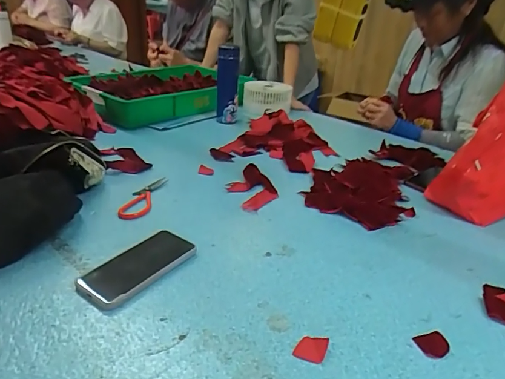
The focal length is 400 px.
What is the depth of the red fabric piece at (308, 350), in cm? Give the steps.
Edge pixels: (295, 346), (325, 355)
Real size across the line of sight ≈ 3.7 cm
Size in pixels = sqrt((325 - 295)^2 + (355 - 346)^2) = 31 px
Depth = focal length * real size / size in pixels = 400 * 3.7 / 31 = 47.7 cm
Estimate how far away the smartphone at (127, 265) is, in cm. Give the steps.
Edge pixels: (87, 299), (187, 241)
Real size across the line of sight ≈ 16.9 cm
Size in pixels = sqrt((187 - 87)^2 + (299 - 241)^2) = 116 px
Depth = focal length * real size / size in pixels = 400 * 16.9 / 116 = 58.3 cm
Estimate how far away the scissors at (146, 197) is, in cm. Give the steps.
Edge pixels: (163, 177), (125, 219)
Real size across the line of sight ≈ 10.9 cm
Size in pixels = sqrt((163 - 125)^2 + (219 - 177)^2) = 57 px
Depth = focal length * real size / size in pixels = 400 * 10.9 / 57 = 76.5 cm
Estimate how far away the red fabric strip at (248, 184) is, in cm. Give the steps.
Edge pixels: (245, 166), (273, 200)
Real size across the line of sight ≈ 9.0 cm
Size in pixels = sqrt((273 - 245)^2 + (200 - 166)^2) = 44 px
Depth = focal length * real size / size in pixels = 400 * 9.0 / 44 = 81.8 cm
